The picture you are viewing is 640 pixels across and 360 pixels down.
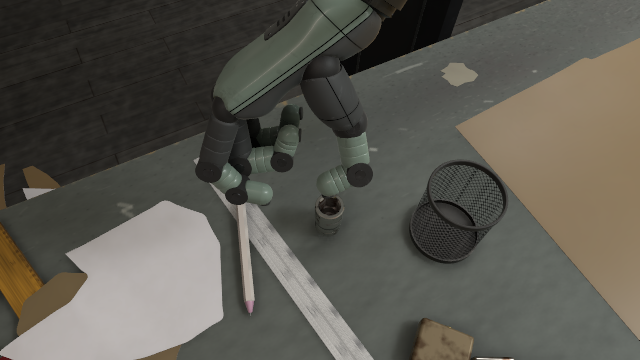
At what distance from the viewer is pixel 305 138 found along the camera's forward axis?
595mm

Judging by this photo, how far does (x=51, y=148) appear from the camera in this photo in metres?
1.53

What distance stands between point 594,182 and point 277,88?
0.48 meters

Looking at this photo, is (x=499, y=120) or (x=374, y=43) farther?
(x=374, y=43)

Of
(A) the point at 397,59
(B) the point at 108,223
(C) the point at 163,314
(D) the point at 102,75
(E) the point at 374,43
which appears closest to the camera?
(C) the point at 163,314

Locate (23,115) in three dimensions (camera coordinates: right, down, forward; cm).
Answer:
(-109.7, -23.9, 160.5)

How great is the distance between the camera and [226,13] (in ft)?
6.34

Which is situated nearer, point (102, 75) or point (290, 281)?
point (290, 281)

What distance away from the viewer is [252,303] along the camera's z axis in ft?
1.54

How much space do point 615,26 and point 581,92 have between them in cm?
18.7

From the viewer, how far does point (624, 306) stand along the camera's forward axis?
486mm

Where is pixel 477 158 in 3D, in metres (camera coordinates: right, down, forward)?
(0.213, -0.029, 0.586)

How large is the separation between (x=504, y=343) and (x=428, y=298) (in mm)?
89

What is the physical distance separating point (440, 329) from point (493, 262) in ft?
0.38

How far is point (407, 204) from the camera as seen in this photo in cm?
54.6

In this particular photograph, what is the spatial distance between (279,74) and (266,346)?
0.979ft

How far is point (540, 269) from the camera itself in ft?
1.66

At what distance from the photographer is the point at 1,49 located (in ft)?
5.83

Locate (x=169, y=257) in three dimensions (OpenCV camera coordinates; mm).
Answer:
(-173, 89, 500)

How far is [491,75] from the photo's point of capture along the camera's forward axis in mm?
668

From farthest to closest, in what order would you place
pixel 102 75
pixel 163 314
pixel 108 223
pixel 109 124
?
pixel 102 75, pixel 109 124, pixel 108 223, pixel 163 314

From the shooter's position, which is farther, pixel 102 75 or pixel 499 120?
pixel 102 75

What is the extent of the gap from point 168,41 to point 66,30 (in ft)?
1.46
